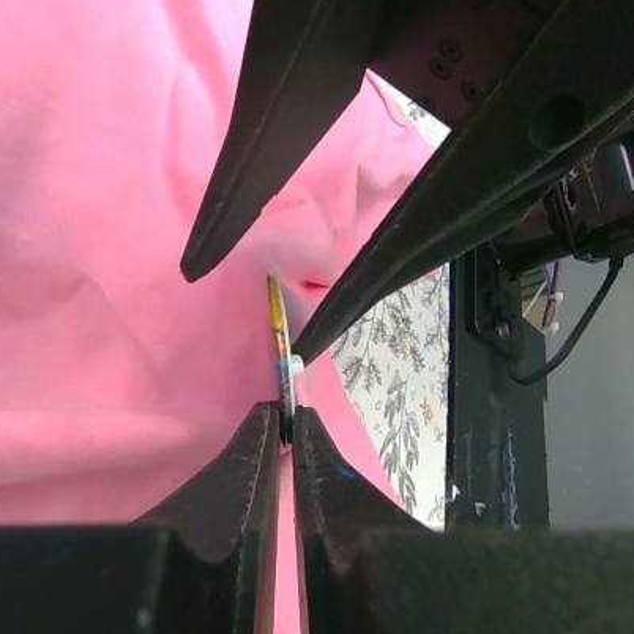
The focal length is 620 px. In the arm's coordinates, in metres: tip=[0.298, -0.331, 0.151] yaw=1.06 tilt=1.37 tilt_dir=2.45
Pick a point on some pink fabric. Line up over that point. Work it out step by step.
Pink fabric: pixel (14, 117)
Where the gripper would land: (78, 489)
Gap right in the picture: about -0.051 m
Gap up in the picture: about 0.149 m
Picture right, in the arm's axes = (cos(yaw), sin(yaw)) = (cos(1.06), sin(1.06)) = (0.489, 0.872)
Picture up, in the arm's axes = (-sin(yaw), cos(yaw)) = (-0.872, 0.489)
Move = gap right * picture right + gap up * picture up = -0.051 * (0.489, 0.872) + 0.149 * (-0.872, 0.489) = (-0.155, 0.028) m
Goal = tip + move = (0.298, -0.331) + (-0.155, 0.028) = (0.143, -0.303) m
Length of the move = sqrt((-0.155)^2 + 0.028^2) = 0.158 m
Lined up before moving (within 0.02 m)? 0.158 >= 0.02, so no
